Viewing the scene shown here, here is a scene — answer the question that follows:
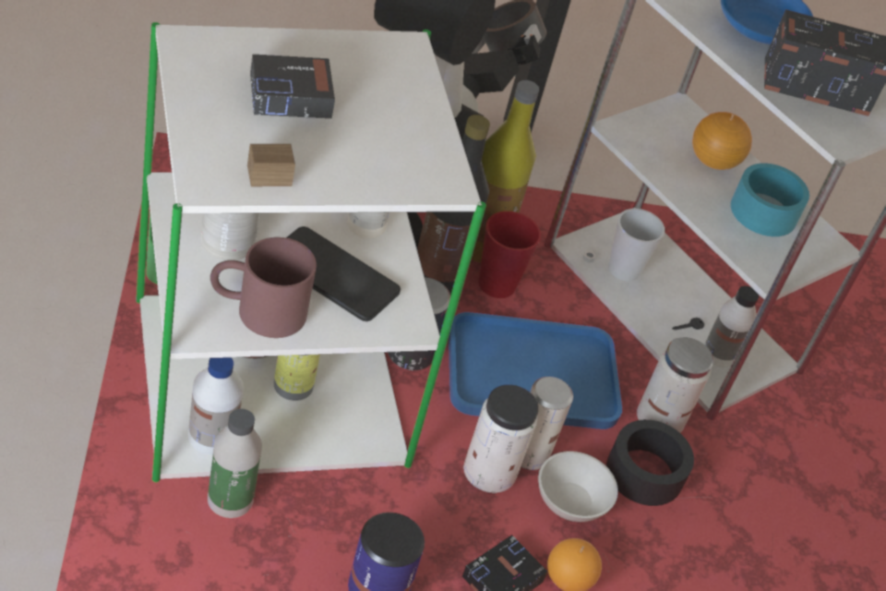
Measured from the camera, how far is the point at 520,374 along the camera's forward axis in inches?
79.15

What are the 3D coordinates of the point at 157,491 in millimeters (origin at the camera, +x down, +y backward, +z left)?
(238, -1772, 346)

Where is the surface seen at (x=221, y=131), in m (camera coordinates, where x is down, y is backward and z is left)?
(-0.173, -1.547, 0.235)

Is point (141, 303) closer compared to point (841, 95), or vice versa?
point (841, 95)

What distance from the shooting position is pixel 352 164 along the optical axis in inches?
61.01

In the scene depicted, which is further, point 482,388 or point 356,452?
point 482,388

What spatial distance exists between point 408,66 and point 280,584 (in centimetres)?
62.2

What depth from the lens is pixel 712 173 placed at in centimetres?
201.0

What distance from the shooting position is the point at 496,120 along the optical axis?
3.605 m

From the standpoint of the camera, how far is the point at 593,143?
361.5cm

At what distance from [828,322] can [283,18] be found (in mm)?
2072

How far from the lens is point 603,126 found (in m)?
2.035

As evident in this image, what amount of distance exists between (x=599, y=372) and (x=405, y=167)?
0.596m

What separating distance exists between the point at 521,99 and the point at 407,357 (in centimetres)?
37.9

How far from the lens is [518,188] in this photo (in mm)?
2053

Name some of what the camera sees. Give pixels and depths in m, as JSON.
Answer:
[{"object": "bowl", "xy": [760, 16], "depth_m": 1.868}, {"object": "box", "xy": [505, 569], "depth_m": 1.758}]

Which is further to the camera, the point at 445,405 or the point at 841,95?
the point at 445,405

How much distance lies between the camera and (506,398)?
5.867 ft
